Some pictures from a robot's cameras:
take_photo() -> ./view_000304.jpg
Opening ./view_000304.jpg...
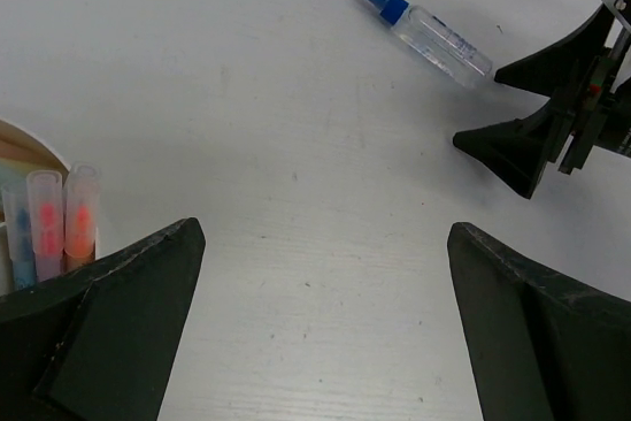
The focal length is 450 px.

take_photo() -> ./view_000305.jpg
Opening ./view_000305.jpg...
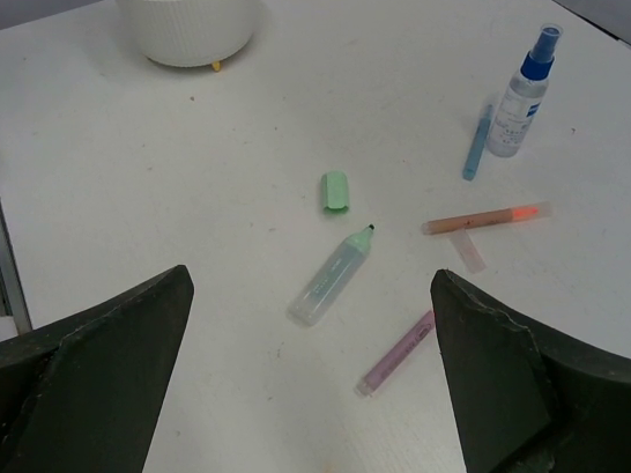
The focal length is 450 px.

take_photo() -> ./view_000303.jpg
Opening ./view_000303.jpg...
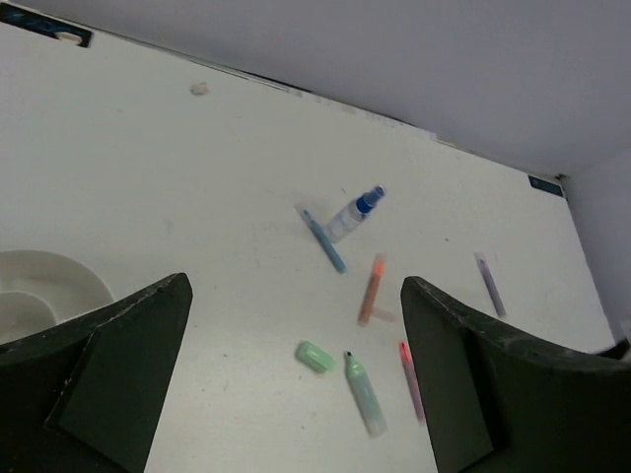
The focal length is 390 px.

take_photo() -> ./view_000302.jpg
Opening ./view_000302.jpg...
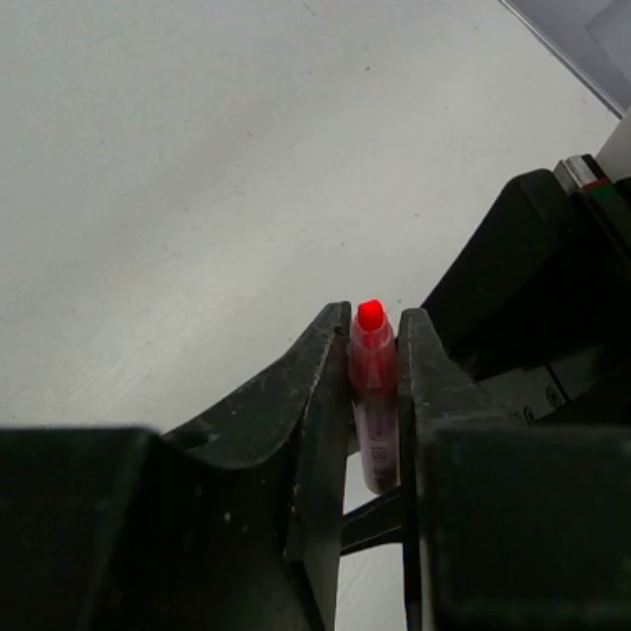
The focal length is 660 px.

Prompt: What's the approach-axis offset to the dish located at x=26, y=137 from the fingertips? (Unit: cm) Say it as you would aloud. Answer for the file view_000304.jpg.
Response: Seven centimetres

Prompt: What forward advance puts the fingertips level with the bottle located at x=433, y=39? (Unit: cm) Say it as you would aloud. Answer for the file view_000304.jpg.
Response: Twenty-six centimetres

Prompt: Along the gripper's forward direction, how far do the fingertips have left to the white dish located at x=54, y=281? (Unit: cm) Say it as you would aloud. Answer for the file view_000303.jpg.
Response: Ten centimetres

